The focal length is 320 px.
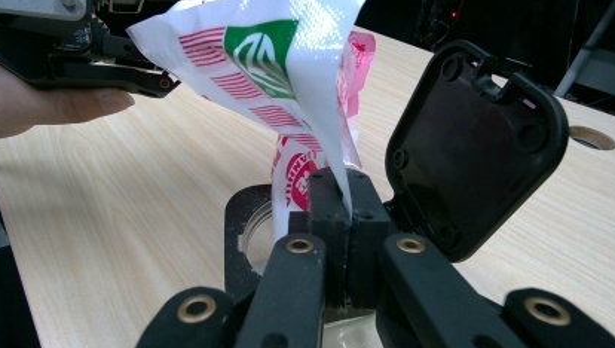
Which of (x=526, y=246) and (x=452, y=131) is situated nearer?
(x=452, y=131)

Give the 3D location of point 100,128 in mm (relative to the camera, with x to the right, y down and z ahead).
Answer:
(-225, -49, 348)

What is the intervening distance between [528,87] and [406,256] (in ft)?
0.233

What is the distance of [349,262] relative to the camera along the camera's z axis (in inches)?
3.19

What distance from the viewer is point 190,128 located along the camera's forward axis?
355mm

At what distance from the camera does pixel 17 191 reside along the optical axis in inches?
10.85

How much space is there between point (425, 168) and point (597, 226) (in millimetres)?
235

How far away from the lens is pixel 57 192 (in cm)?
27.6

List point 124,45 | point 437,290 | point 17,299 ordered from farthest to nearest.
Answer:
point 17,299 > point 124,45 > point 437,290

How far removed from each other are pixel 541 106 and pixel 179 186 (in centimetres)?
26.8

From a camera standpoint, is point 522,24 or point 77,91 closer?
point 77,91

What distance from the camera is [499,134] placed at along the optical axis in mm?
108

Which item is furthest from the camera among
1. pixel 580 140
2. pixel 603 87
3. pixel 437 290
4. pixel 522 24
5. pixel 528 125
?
pixel 522 24

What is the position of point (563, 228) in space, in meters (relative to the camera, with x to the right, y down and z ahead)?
(0.215, 0.046, 0.270)

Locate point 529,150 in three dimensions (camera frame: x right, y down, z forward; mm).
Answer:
(67, -7, 97)

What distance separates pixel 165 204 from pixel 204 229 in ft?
0.151

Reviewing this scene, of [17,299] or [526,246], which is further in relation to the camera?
[17,299]

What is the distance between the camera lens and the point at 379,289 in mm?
78

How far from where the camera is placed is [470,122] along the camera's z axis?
0.399 feet

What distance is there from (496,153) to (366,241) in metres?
0.063

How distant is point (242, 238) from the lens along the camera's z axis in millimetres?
151

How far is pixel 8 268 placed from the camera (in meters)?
0.304

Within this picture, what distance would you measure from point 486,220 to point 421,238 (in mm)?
52
